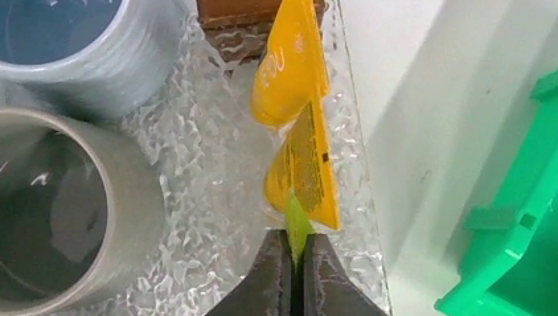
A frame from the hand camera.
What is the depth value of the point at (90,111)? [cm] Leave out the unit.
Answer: 31.2
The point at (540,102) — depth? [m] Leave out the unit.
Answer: 0.342
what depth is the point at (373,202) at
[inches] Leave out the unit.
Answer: 13.1
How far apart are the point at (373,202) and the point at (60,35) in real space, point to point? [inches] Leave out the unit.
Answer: 8.0
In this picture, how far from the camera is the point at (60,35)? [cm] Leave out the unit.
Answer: 33.1
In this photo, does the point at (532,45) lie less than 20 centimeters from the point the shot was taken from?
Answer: no
